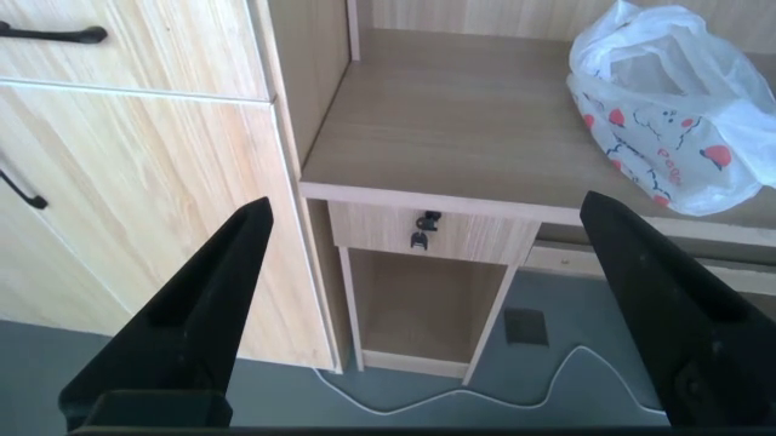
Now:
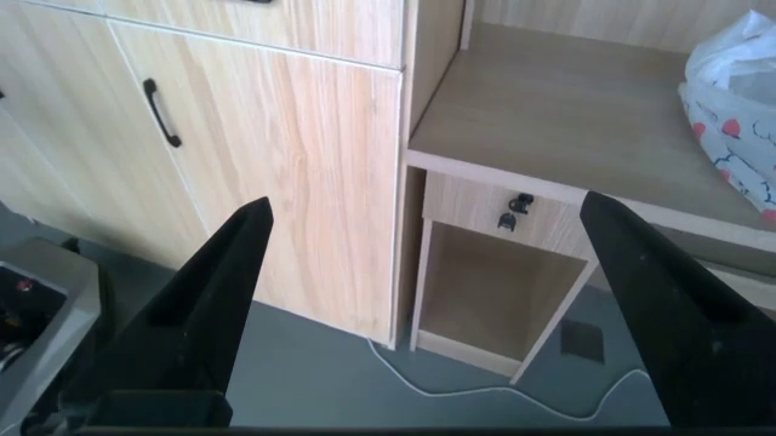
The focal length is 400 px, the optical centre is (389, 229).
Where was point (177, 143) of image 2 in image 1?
[42, 204]
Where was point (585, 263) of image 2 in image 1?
[505, 267]
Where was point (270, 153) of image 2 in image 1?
[154, 202]
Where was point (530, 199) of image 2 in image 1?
[437, 215]
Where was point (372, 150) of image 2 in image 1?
[264, 187]
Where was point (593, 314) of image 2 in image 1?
[531, 300]
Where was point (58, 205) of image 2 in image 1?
out of view
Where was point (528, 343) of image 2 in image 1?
[471, 344]
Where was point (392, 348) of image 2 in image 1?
[339, 372]
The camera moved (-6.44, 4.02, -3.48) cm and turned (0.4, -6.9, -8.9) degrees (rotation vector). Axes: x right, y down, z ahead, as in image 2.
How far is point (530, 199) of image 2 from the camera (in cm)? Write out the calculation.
Match in image 1: (437, 215)
Lens distortion: small
Corrected for the turn = (437, 215) rotated by (-0.4, 6.9, 8.9) degrees = (488, 229)
Parallax in x = 488 - 530 = -42 px
Pixels from centre = 488 - 389 = 99 px
Depth = (focal length * move right - pixels from centre * move ahead) / parallax = (400 * (-6.44) - 99 * (-3.48)) / (-42) = (-2576 - (-344.52)) / (-42) = -2231.48 / (-42) = 53.1 cm
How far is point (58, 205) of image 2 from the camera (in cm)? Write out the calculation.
Match in image 1: out of view, so can't triangulate
Estimated depth ≈ 104.4 cm
